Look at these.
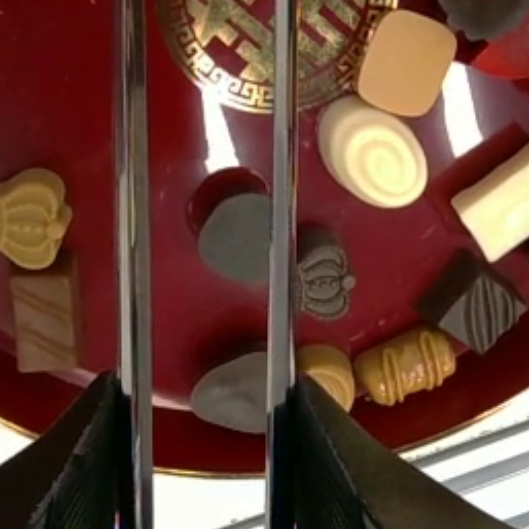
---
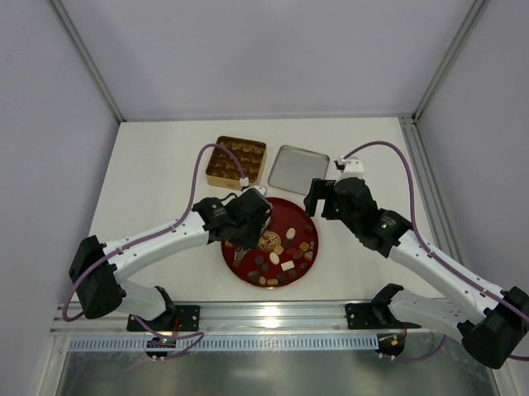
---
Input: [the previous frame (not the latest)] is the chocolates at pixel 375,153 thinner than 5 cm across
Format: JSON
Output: {"answer": true}
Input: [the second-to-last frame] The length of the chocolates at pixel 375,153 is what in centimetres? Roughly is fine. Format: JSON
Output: {"answer_cm": 4}
